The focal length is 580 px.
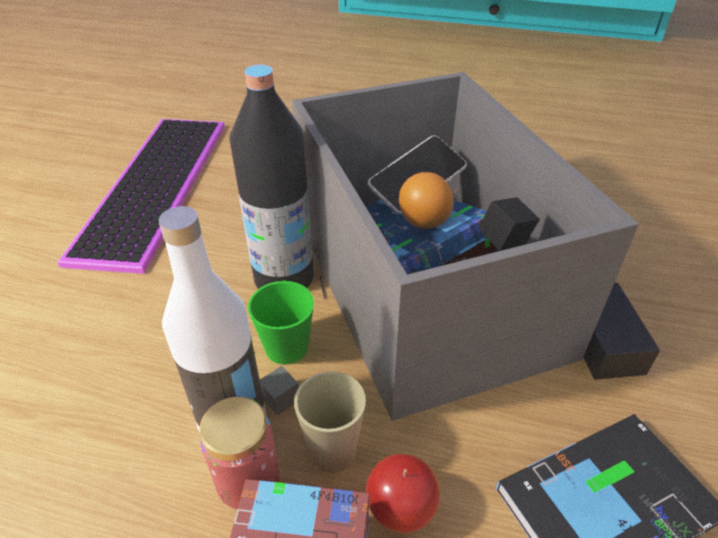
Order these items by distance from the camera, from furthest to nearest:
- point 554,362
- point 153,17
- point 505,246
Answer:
1. point 153,17
2. point 554,362
3. point 505,246

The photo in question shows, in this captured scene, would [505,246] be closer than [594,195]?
No

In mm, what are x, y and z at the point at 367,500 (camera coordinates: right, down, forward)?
(8, 209, 517)

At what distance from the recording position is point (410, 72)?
1.354 m

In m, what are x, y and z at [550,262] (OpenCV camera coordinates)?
(0.190, -0.007, 0.570)

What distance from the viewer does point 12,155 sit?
3.562 feet

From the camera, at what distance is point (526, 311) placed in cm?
61.3

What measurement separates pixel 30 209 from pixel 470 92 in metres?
0.739

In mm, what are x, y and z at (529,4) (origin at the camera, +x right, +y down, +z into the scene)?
(443, -688, 1498)

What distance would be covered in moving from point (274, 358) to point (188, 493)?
0.184 metres

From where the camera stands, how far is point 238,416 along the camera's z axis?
0.539m

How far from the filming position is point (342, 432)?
55.0 centimetres

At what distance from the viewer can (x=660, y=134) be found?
3.750 ft

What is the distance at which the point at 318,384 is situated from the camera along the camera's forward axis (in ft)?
1.958

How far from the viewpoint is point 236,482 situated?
0.543 metres

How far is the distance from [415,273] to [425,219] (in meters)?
0.166

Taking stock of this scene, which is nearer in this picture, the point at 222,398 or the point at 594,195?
the point at 222,398

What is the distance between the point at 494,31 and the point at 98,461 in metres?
1.400

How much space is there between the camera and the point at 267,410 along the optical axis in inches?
26.60

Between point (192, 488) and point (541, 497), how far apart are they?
360 millimetres

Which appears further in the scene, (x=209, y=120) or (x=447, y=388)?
(x=209, y=120)

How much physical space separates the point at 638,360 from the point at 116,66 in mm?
1290

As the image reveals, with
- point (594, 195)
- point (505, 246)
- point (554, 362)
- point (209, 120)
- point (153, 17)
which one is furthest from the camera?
point (153, 17)
